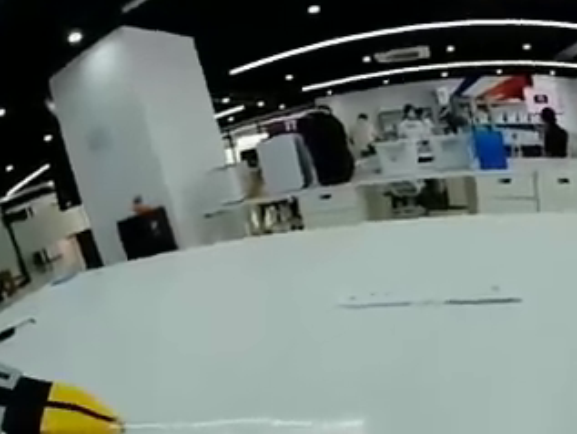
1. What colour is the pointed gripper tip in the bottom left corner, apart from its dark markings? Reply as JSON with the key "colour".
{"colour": "yellow"}
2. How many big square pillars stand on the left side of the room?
There is one big square pillar.
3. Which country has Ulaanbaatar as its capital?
Mongolia
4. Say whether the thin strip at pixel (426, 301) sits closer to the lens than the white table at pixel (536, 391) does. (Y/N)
N
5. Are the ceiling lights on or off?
They are on
